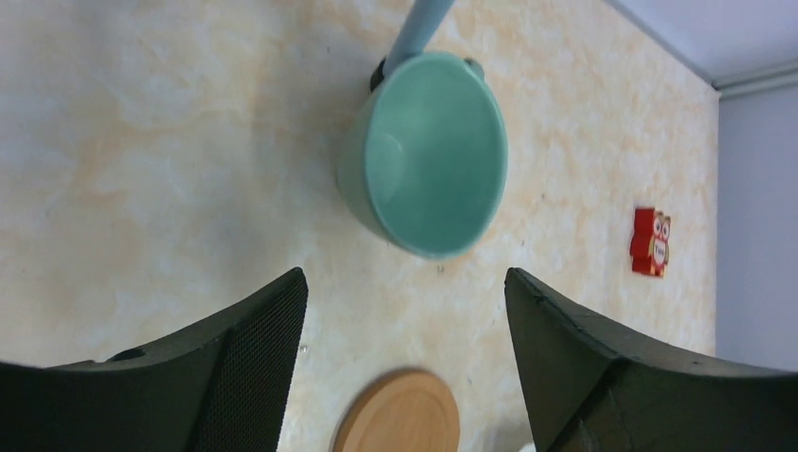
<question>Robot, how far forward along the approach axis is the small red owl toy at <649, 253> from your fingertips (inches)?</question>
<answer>About 6.6 in.</answer>
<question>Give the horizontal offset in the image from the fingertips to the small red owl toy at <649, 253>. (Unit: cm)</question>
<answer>25.4 cm right.</answer>
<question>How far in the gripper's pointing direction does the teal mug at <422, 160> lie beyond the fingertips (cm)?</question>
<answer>About 9.4 cm.</answer>
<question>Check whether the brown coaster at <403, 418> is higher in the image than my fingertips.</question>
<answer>No.</answer>
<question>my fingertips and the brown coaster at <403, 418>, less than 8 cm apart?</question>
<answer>No.</answer>
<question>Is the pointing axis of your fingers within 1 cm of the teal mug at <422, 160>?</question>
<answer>No.</answer>
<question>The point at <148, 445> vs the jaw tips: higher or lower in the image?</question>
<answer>Lower.</answer>
